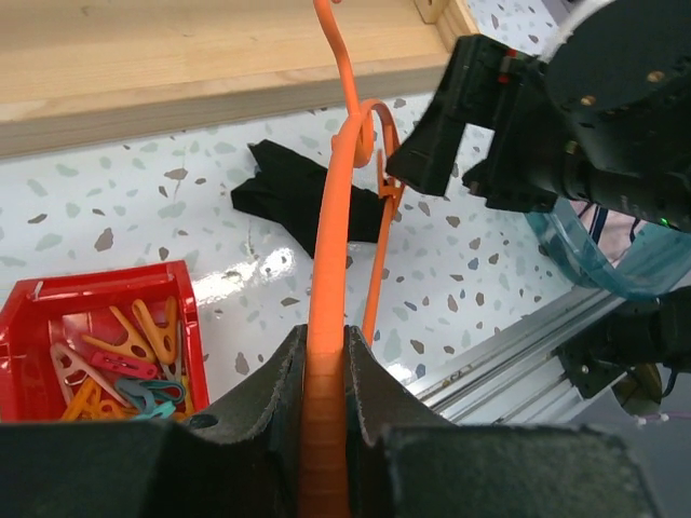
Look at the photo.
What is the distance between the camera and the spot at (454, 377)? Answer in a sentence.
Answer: It's roughly 455 millimeters from the lens.
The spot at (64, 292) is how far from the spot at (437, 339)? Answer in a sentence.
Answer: The distance is about 347 millimeters.
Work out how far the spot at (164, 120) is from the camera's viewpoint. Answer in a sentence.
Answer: I'd say 391 millimeters.
